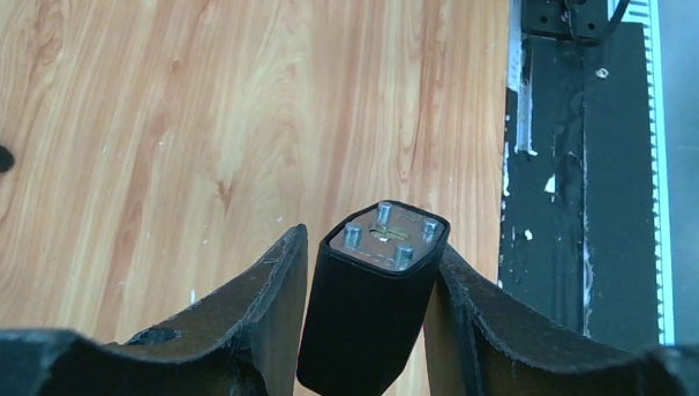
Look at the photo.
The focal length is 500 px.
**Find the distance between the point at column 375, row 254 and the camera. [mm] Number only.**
93

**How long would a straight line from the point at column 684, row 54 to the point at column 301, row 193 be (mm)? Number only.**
339

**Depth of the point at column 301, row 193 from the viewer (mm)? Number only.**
368

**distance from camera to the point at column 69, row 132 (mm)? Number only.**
375

